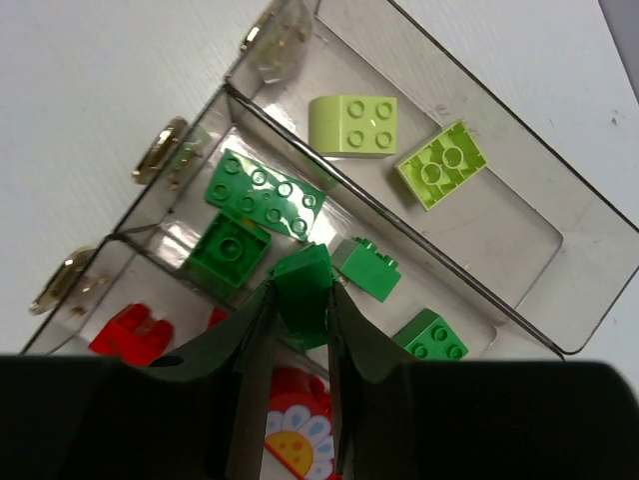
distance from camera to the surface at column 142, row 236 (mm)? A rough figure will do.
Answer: roughly 205mm
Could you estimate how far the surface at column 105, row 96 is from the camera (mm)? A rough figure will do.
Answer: roughly 216mm
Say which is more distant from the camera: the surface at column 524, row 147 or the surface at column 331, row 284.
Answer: the surface at column 524, row 147
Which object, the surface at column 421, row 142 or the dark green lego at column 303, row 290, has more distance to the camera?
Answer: the surface at column 421, row 142
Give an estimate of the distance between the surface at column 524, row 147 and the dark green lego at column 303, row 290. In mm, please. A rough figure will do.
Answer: roughly 152mm
